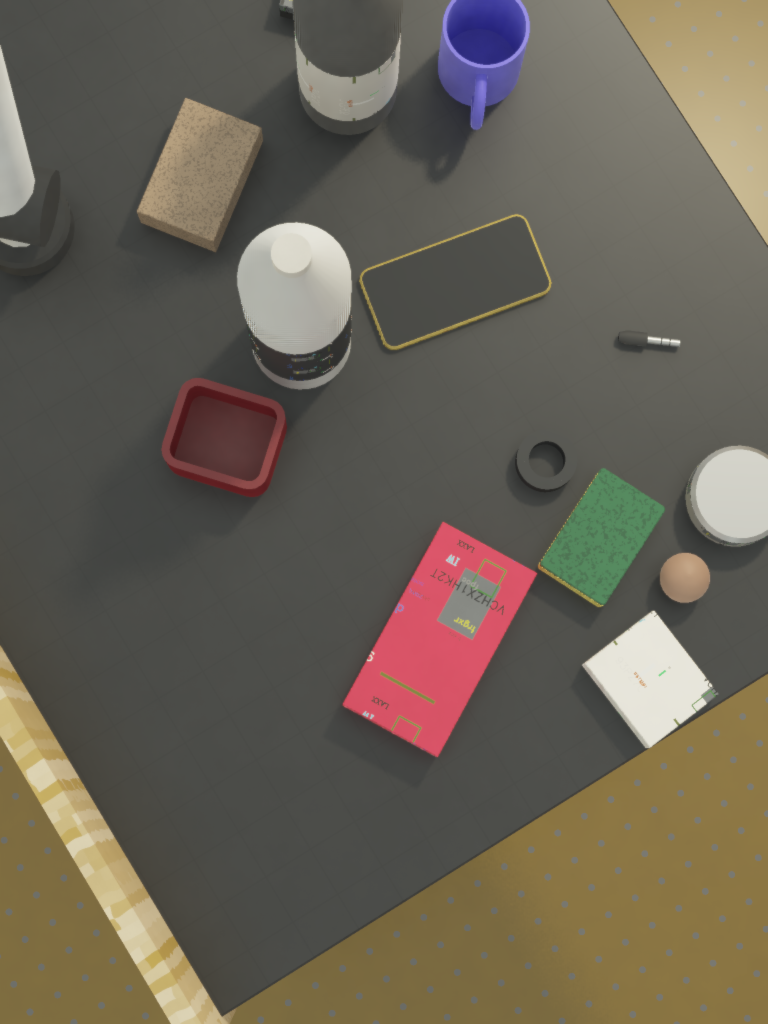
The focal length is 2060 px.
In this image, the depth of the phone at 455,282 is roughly 182cm.
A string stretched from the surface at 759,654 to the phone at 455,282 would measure 42cm.
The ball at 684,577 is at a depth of 176cm.
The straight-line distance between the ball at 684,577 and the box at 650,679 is 9cm.
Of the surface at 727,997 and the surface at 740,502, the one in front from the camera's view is the surface at 740,502.
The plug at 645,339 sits 181cm from the camera.
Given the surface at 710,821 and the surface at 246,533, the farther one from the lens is the surface at 710,821.
